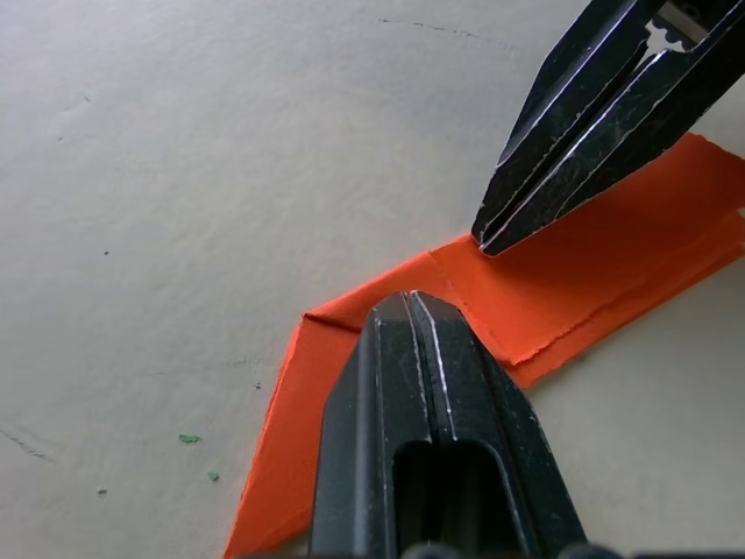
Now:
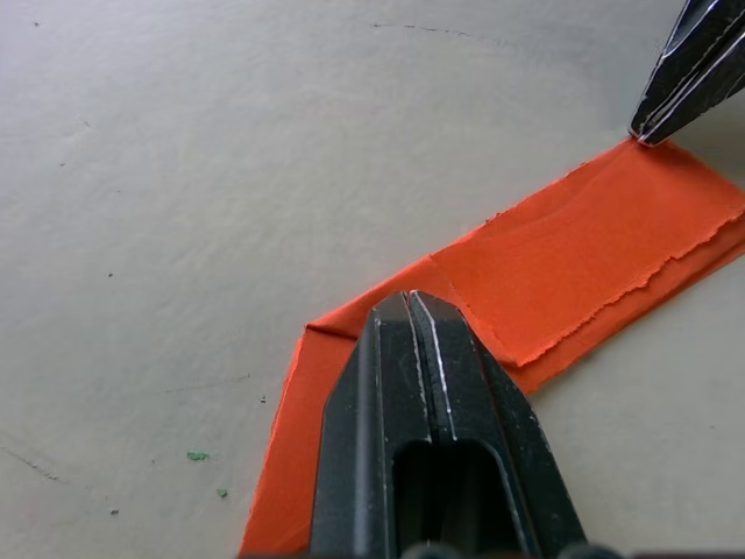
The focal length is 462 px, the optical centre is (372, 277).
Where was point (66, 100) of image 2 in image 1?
[67, 74]
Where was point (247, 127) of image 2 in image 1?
[251, 113]
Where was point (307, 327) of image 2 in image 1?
[305, 316]
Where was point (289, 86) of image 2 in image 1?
[295, 75]
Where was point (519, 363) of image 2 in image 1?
[513, 362]
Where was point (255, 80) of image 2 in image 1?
[261, 67]
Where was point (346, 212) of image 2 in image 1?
[348, 203]
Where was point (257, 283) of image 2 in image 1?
[256, 269]
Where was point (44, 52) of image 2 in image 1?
[45, 24]
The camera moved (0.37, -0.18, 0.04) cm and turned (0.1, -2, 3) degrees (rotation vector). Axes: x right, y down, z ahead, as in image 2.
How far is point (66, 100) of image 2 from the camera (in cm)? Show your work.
Match in image 1: (67, 74)
Lens distortion: small
With the camera's turn undone = (67, 74) rotated by (-0.1, 2, -3) degrees = (80, 95)
Parallax in x = 80 - 66 = 14 px
Pixels from centre = 80 - 372 = -292 px
Depth = (focal length * move right - pixels from centre * move ahead) / parallax = (462 * 0.37 - (-292) * 0.04) / 14 = (170.94 - (-11.68)) / 14 = 182.62 / 14 = 13.0 cm
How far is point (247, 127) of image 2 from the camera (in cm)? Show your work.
Match in image 1: (251, 113)
Lens distortion: small
With the camera's turn undone = (251, 113) rotated by (-0.1, 2, -3) degrees = (260, 121)
Parallax in x = 260 - 247 = 13 px
Pixels from centre = 260 - 372 = -112 px
Depth = (focal length * move right - pixels from centre * move ahead) / parallax = (462 * 0.37 - (-112) * 0.04) / 13 = (170.94 - (-4.48)) / 13 = 175.42 / 13 = 13.5 cm
